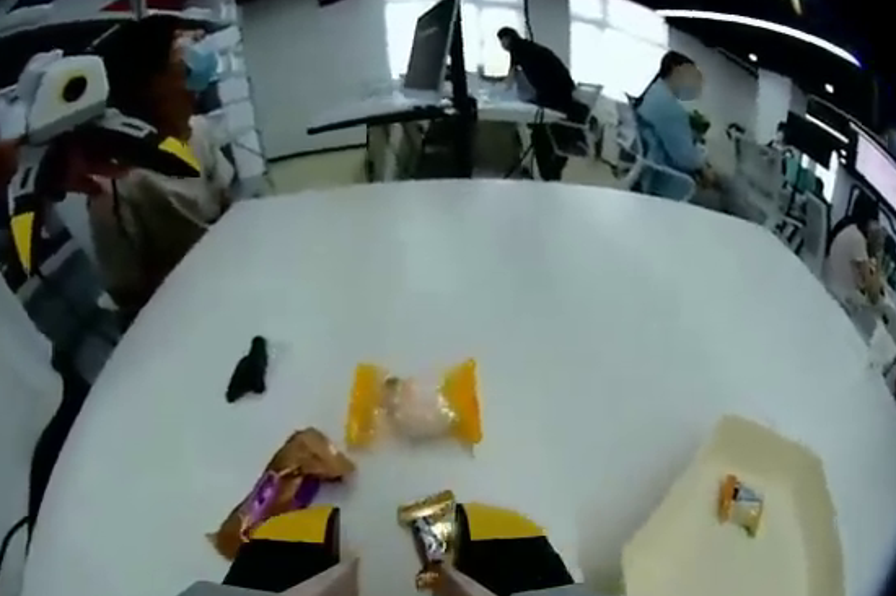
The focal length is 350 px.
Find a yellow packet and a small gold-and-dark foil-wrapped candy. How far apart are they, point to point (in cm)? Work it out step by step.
Yellow packet: at (419, 407), depth ≈ 17.4 cm
Small gold-and-dark foil-wrapped candy: at (427, 517), depth ≈ 14.4 cm
Gap in the image plane ≈ 4.7 cm
Depth gap = 17.4 − 14.4 = 3.0 cm
Total distance = √(gap in the image plane² + depth gap²) = √(4.7² + 3.0²) = 5.6 cm
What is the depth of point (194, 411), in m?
0.20
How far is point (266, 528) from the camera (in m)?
0.08
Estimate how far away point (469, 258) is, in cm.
30.5
